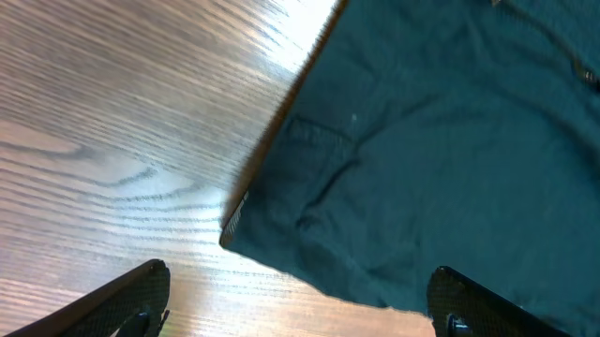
the black garment @ [429, 171] approach-axis distance ahead of gripper (meters)	0.131
the black garment @ [429, 171] horizontal side vs hand	right
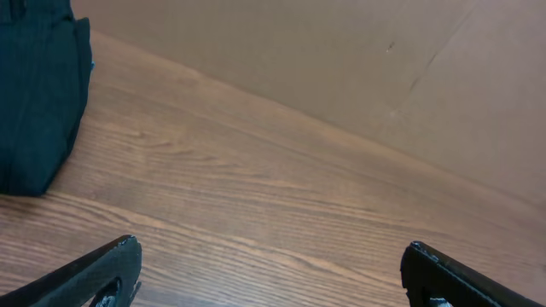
the black garment @ [44, 38] approach-axis distance ahead of gripper (meters)	0.216
the black garment @ [44, 38] horizontal side vs hand	left
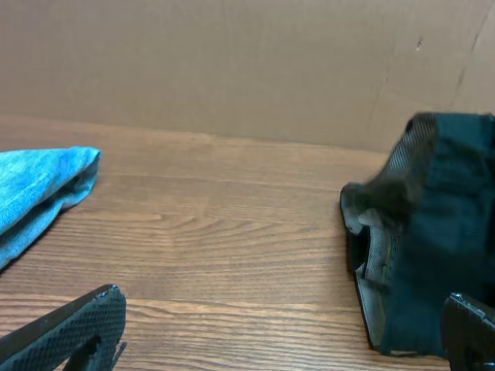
the black garment @ [477, 221] approach-axis distance ahead of gripper (meters)	0.127
the black garment @ [477, 221] horizontal side vs hand	right
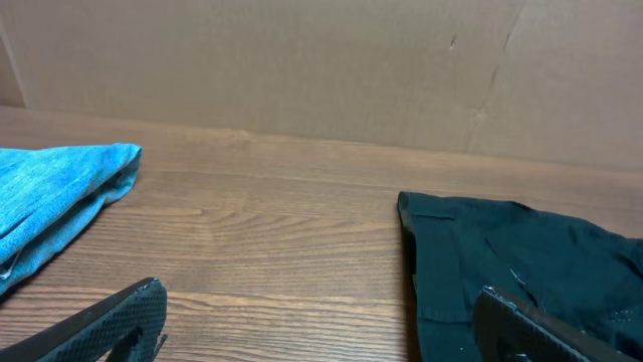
the black garment @ [483, 242] approach-axis distance ahead of gripper (meters)	0.221
the black garment @ [483, 242] horizontal side vs hand	right
